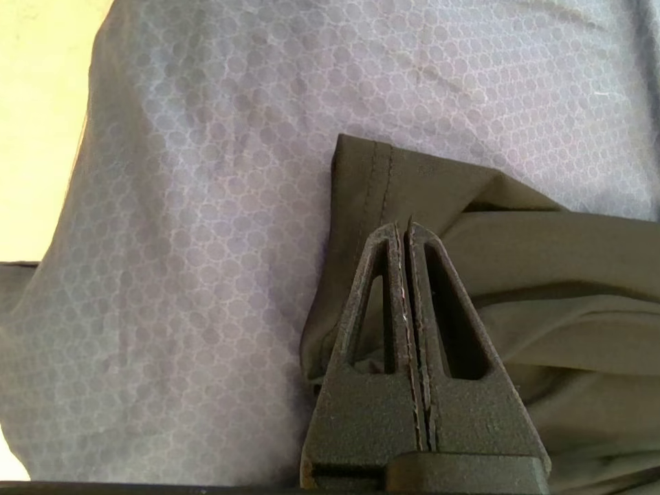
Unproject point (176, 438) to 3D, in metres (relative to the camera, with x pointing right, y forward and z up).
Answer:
(-0.061, 0.182, -0.077)

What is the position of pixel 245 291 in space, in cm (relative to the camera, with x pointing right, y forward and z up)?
(-3.3, 17.7, -1.7)

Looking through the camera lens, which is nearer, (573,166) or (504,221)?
(504,221)

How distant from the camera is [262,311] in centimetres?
17.8

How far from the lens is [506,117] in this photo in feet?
0.704

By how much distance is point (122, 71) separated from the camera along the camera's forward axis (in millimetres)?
187

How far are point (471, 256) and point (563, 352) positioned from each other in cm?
7.6

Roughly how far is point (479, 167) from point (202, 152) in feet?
0.371

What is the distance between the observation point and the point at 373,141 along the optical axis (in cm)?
17.9

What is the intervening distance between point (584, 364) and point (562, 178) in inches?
3.88

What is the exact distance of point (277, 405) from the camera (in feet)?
0.604

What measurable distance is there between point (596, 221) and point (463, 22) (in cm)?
11.5

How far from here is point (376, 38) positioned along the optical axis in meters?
0.187

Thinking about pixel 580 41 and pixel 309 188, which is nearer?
pixel 309 188

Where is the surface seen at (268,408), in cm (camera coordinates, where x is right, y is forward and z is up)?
(-2.5, 18.4, -6.6)

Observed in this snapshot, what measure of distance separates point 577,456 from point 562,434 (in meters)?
0.018

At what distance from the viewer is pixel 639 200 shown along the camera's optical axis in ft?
0.832

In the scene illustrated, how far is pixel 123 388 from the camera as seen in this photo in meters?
0.183

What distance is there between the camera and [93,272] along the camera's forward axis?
0.607 ft

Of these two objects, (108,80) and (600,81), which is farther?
(600,81)

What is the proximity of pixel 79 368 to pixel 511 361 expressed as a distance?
190 mm
